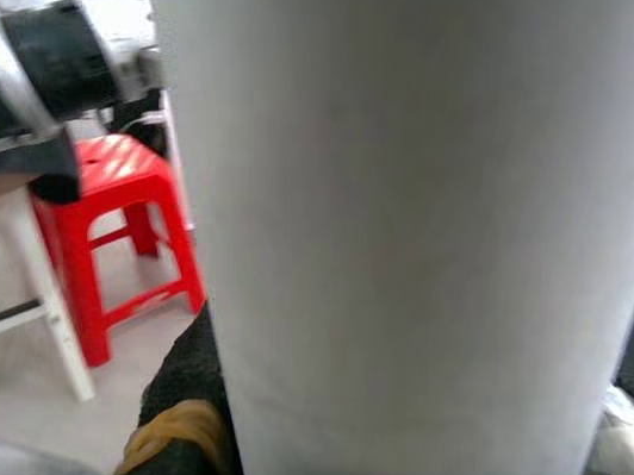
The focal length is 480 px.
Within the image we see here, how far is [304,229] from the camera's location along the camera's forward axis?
1.85 inches

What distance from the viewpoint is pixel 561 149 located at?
0.134 feet

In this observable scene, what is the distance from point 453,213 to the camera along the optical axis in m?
0.04

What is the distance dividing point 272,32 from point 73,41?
23.0 centimetres

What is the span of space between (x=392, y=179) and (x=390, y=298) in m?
0.01

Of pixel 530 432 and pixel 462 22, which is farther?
pixel 530 432

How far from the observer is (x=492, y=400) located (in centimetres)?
5.3

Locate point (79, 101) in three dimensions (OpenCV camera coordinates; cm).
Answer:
(-12.2, -7.0, 25.0)

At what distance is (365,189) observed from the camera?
0.143 feet

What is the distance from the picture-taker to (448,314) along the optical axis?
48 mm

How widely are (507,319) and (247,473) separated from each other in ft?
0.14

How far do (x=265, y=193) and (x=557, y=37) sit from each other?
0.03 m

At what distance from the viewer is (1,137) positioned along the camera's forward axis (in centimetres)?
25.4

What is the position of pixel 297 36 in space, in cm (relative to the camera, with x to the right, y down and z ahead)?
(-0.2, -1.7, 3.9)

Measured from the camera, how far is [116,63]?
9.11 inches

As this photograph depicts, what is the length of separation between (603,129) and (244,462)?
59 millimetres

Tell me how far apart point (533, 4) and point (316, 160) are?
0.070ft

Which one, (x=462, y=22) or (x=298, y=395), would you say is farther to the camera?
(x=298, y=395)

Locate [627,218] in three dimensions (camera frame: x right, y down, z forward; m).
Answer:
(0.030, -0.002, 0.046)

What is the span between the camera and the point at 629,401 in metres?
0.06
